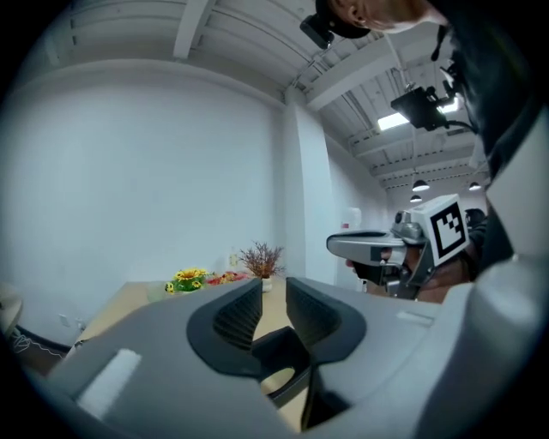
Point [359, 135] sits 2043 mm from the camera.
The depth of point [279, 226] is 1196 mm.
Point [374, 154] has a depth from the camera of 2588 mm.
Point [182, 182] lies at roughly 748 mm from the camera.
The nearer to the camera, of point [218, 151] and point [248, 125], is point [218, 151].
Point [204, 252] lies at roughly 806 mm from the camera.
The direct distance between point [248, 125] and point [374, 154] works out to 3234 mm.
